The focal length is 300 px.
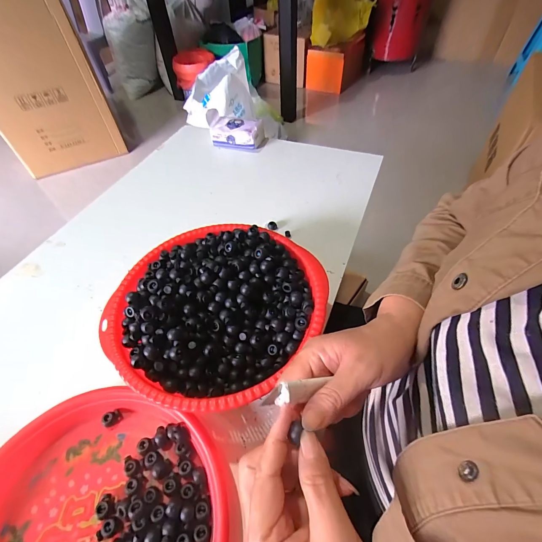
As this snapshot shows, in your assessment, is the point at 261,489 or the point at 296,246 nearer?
the point at 261,489

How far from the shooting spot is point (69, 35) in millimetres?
1283

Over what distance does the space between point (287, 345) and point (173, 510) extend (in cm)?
18.3

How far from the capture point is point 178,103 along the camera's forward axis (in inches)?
95.13

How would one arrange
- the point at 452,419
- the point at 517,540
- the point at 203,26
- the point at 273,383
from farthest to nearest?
the point at 203,26, the point at 273,383, the point at 452,419, the point at 517,540

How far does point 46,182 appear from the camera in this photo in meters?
1.582

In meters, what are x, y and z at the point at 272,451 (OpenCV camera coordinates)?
(0.001, 0.114, 0.189)

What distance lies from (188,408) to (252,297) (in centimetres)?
12.9

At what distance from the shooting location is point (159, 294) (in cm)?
32.5

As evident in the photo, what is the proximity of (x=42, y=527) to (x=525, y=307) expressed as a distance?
437mm

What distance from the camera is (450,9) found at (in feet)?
6.257

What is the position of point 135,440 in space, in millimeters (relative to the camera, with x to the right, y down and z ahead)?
(-148, 184, 323)

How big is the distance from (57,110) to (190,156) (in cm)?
118.3

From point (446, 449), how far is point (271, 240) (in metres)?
0.277

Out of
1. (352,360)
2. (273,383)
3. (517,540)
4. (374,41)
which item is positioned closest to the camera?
(517,540)

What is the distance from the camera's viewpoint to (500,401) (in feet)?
0.535

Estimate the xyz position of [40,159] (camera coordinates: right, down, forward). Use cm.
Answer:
(-116.7, -56.4, 150.6)

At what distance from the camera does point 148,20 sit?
196.8cm

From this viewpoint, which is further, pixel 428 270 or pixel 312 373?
pixel 428 270

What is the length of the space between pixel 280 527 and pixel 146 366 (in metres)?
0.188

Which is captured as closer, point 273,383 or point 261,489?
point 261,489

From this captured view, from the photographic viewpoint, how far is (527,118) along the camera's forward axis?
1.074 meters

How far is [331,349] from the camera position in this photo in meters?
0.233
